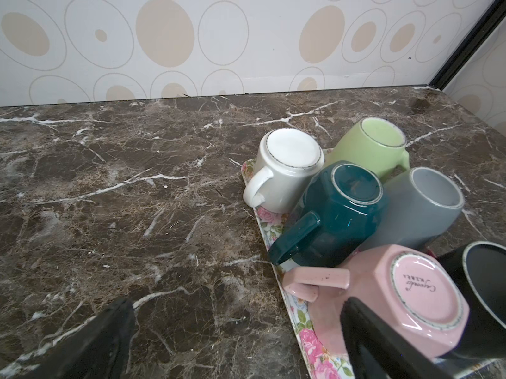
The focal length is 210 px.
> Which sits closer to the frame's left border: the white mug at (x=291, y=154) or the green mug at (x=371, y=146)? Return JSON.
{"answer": "the white mug"}
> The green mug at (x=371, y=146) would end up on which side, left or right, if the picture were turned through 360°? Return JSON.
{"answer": "right"}
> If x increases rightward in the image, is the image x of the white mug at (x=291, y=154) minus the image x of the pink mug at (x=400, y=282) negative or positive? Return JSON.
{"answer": "negative"}
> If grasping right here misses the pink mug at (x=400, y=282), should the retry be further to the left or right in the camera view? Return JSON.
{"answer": "right"}
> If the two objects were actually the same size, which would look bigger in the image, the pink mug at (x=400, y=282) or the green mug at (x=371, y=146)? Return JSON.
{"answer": "the pink mug"}
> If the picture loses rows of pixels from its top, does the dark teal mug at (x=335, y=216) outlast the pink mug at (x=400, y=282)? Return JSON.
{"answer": "no"}
